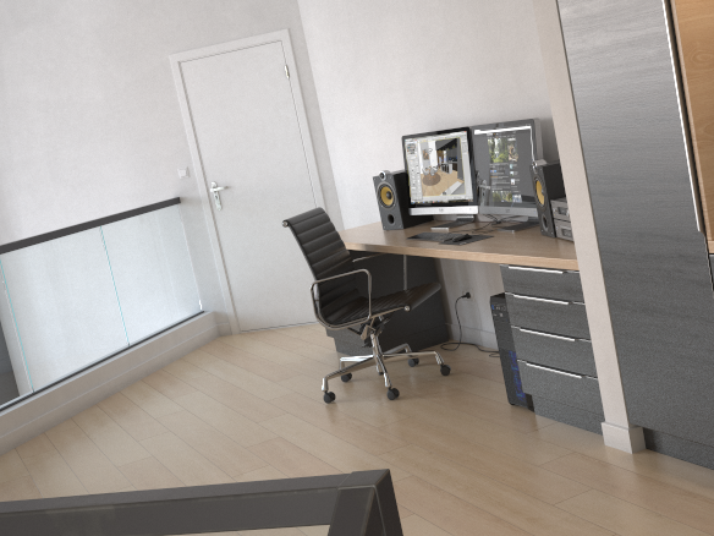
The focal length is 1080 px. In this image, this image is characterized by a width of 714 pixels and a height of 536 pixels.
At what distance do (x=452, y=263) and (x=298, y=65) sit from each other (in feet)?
7.11

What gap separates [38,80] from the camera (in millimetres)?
8556

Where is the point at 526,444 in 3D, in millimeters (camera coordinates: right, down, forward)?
(699, 730, 4437)

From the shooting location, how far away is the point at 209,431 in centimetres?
572

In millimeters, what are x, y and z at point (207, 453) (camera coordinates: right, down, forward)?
(-717, 894, 5331)

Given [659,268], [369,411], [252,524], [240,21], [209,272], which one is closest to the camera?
[252,524]

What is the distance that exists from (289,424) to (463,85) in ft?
6.60

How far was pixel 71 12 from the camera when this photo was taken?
8330 millimetres

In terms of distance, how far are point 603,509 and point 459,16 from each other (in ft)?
9.81

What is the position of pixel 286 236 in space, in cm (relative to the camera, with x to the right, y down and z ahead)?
(-51, -23, 807)

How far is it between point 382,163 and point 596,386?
312cm

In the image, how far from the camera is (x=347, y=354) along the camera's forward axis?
683 cm

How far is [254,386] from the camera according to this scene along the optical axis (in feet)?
21.4

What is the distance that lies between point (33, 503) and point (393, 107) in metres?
5.28

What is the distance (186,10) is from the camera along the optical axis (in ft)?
26.2

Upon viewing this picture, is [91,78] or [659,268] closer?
[659,268]

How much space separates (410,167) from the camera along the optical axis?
6254 mm

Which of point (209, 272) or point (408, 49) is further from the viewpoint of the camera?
point (209, 272)

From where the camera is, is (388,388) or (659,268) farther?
(388,388)

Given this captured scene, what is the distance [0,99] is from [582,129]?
6.06 metres

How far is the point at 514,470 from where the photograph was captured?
13.7ft

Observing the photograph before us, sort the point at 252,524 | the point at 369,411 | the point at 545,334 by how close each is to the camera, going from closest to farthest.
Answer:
the point at 252,524 < the point at 545,334 < the point at 369,411

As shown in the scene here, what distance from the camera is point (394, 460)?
461 cm
